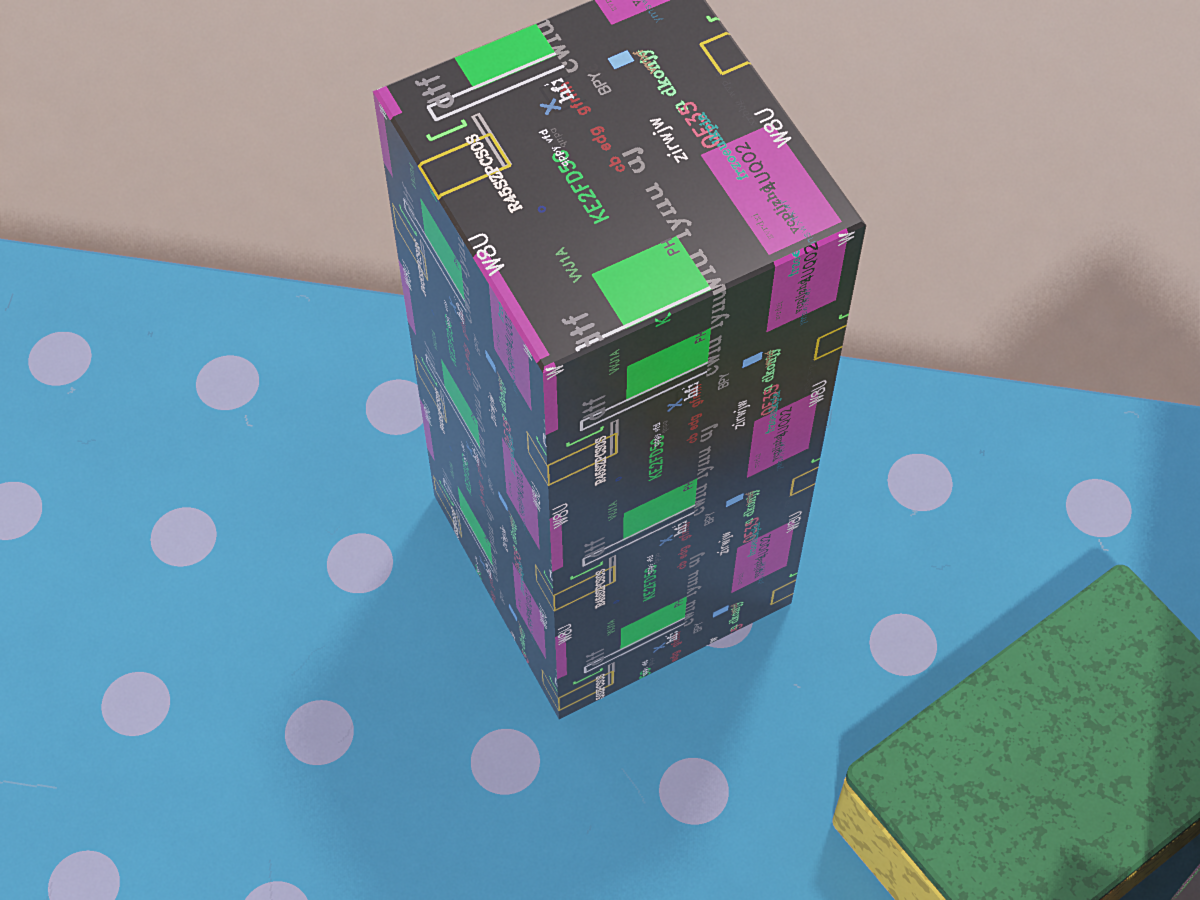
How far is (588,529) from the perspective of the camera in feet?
1.516

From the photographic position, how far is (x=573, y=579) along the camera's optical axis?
48.1cm

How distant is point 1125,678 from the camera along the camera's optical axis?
0.516 metres

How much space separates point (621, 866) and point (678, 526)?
0.102m

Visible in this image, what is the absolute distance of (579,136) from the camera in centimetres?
41.8

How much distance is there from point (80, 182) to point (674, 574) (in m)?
0.775

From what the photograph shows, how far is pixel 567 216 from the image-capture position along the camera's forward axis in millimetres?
409

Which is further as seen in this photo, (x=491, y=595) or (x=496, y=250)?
(x=491, y=595)

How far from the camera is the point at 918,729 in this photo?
51.0 centimetres

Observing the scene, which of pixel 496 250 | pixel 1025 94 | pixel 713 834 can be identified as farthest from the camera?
pixel 1025 94

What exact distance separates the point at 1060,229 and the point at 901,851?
63.6 centimetres

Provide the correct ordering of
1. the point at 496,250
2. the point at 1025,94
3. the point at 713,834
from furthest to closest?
the point at 1025,94, the point at 713,834, the point at 496,250

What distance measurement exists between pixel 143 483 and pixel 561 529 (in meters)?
0.178

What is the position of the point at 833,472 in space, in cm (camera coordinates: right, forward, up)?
(6.5, 58.8, -0.6)

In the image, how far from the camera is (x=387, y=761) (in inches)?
21.57

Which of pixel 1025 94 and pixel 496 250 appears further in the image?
pixel 1025 94

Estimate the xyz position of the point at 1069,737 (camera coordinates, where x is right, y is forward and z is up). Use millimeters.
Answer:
(114, 509, -70)

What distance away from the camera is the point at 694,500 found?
0.478m

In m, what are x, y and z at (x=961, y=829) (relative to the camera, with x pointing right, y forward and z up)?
(0.086, 0.498, -0.090)

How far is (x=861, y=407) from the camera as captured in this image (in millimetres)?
598

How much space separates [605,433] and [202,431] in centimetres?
20.2

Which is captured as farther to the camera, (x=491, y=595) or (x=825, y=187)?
(x=491, y=595)

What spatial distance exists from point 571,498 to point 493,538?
8.3 centimetres
